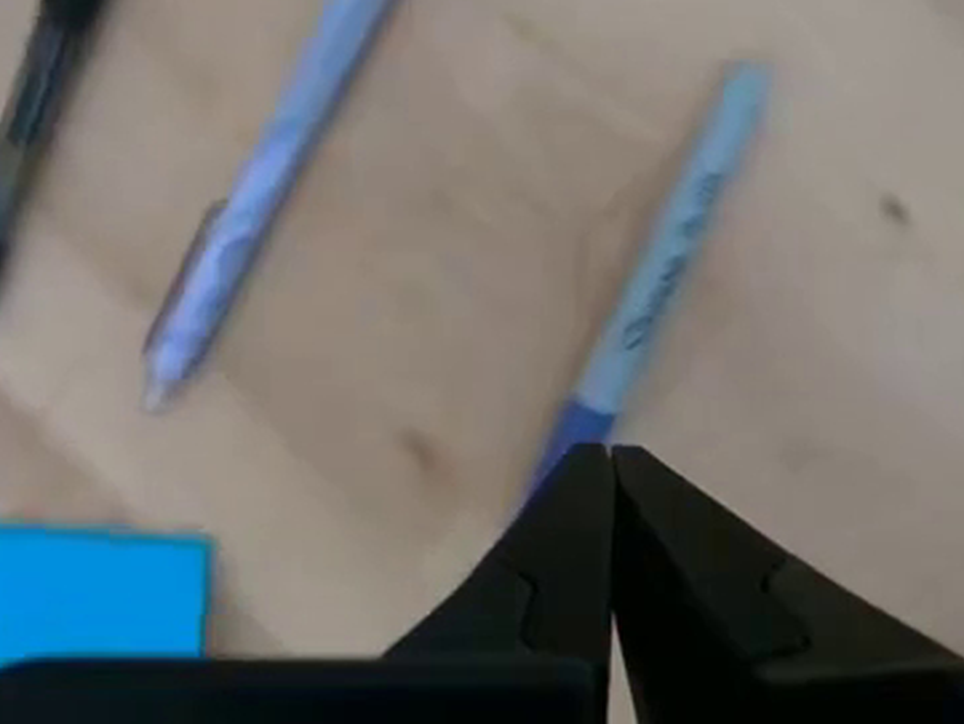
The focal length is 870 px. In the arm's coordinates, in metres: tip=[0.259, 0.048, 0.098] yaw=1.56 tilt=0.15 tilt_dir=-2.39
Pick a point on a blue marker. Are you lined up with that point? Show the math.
Blue marker: pixel (588, 415)
Where the gripper would land: (610, 304)
Gap right in the picture ≈ -0.004 m
Gap up in the picture ≈ -0.026 m
Picture right, in the arm's axes = (cos(yaw), sin(yaw)) = (cos(1.56), sin(1.56)) = (0.011, 1.000)
Picture up, in the arm's axes = (-sin(yaw), cos(yaw)) = (-1.000, 0.011)
Move = gap right × picture right + gap up × picture up = -0.004 × (0.011, 1.000) + (-0.026) × (-1.000, 0.011) = (0.026, -0.004) m
Target = tip + move = (0.259, 0.048) + (0.026, -0.004) = (0.285, 0.044) m
Length of the move = √(0.026² + (-0.004)²) = 0.026 m
Lined up (within 0.02 m)? 0.026 ≥ 0.02, so no
